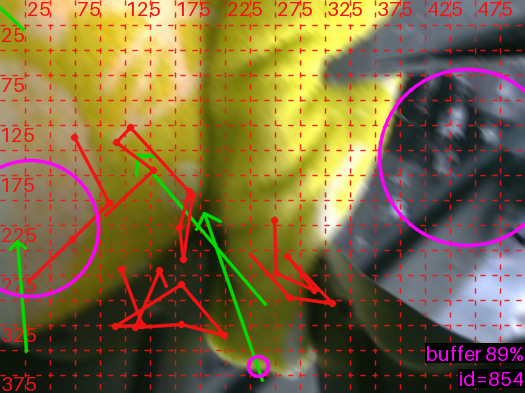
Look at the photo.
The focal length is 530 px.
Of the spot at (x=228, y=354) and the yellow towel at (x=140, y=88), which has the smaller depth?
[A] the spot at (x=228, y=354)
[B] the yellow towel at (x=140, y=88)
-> B
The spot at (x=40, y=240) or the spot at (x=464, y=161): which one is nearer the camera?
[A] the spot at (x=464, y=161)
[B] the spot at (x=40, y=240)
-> B
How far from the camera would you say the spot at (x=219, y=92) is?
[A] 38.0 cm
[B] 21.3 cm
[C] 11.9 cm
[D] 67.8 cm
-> C
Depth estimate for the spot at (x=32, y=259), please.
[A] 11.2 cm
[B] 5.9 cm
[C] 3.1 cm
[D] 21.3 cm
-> A
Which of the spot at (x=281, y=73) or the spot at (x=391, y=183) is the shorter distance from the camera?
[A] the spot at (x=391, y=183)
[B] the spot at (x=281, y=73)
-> B
